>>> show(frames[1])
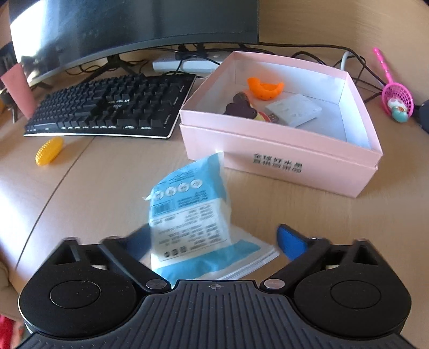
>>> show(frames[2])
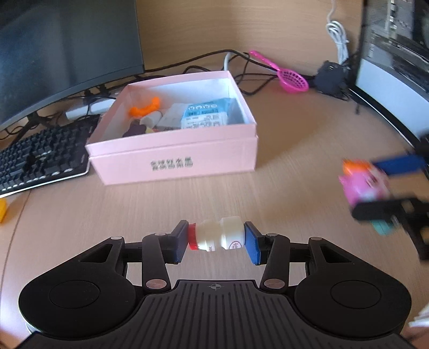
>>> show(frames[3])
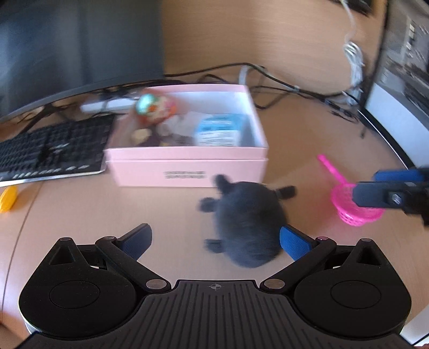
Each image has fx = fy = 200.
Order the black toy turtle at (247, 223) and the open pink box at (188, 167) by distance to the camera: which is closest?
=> black toy turtle
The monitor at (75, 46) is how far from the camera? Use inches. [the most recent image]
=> 9.8
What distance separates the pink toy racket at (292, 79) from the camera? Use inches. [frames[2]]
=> 16.6
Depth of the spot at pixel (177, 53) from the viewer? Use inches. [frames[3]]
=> 15.9
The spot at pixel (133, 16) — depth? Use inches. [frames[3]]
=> 9.4
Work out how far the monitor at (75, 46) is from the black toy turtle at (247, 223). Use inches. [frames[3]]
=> 16.4
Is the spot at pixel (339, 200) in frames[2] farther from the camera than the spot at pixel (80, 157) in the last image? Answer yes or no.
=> no
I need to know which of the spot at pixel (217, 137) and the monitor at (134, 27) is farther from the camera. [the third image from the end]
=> monitor at (134, 27)
